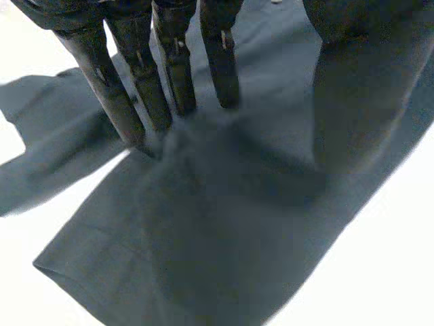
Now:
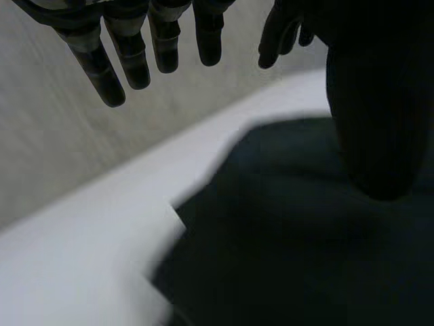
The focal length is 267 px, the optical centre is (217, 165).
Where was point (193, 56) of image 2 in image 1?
out of view
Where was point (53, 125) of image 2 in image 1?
out of view
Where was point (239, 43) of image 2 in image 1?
out of view
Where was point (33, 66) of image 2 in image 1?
out of view
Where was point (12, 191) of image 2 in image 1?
out of view
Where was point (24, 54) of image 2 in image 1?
out of view
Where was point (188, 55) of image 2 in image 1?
out of view
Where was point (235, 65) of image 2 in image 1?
out of view
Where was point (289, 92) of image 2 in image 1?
out of view
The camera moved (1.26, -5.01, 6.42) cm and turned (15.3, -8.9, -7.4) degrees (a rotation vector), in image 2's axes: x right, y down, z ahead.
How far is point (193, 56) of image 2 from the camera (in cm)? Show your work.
Same point in image 1: out of view, so can't triangulate
Depth ≈ 70.0 cm
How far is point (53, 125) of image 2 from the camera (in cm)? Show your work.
Same point in image 1: out of view, so can't triangulate
Depth ≈ 54.4 cm
